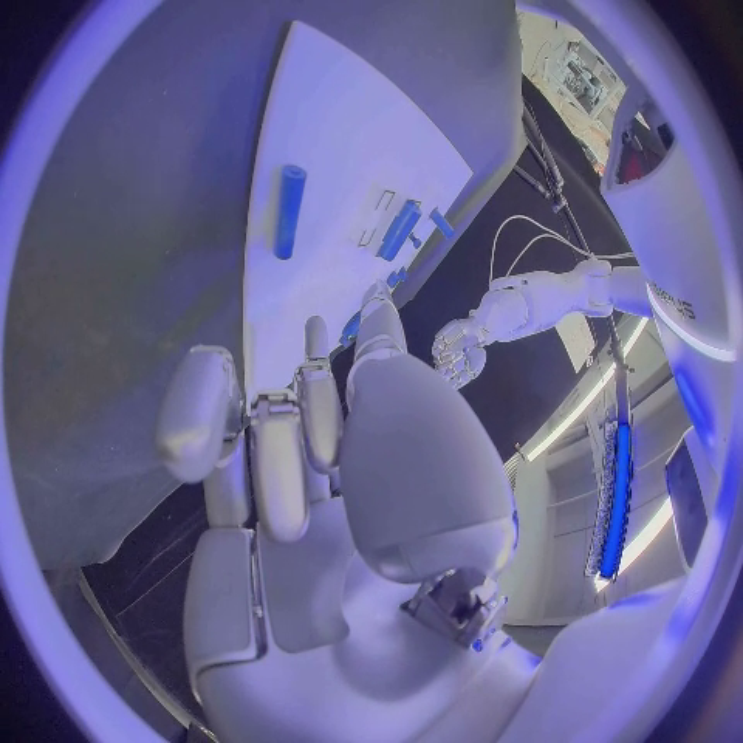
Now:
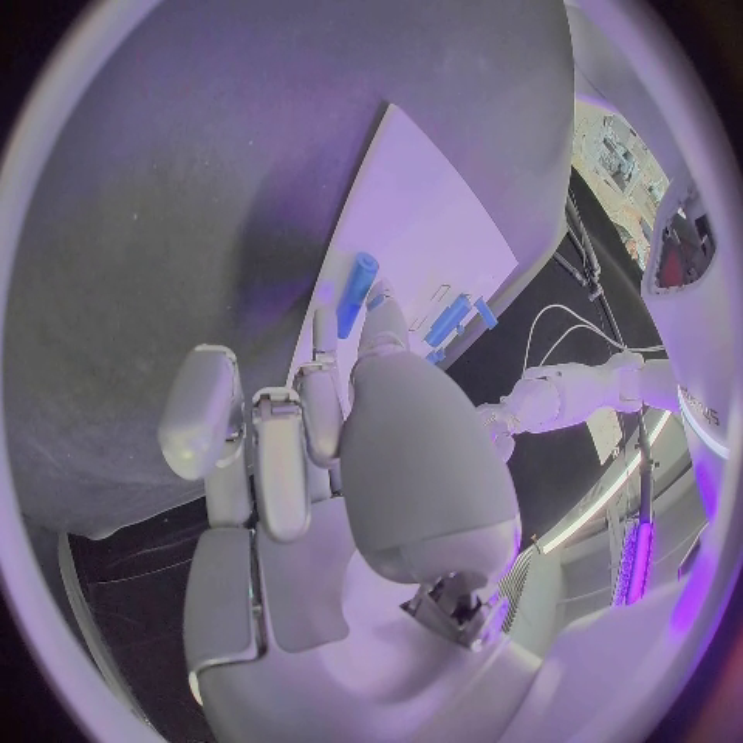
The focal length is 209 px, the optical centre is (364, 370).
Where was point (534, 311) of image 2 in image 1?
[496, 223]
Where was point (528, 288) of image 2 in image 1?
[489, 202]
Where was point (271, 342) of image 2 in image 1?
[217, 281]
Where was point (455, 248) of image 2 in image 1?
[395, 153]
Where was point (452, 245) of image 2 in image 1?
[391, 149]
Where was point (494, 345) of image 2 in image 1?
[458, 262]
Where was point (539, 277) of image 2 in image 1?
[499, 190]
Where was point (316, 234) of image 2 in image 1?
[240, 158]
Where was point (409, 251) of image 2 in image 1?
[342, 159]
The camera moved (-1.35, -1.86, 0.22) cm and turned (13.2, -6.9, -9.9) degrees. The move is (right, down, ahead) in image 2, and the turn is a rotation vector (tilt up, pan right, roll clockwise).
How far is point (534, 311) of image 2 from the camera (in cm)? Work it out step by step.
Same point in image 1: (496, 223)
Lens distortion: too large to triangulate
Depth ≈ 60.8 cm
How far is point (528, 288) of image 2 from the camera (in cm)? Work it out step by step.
Same point in image 1: (489, 202)
Lens distortion: too large to triangulate
Depth ≈ 60.3 cm
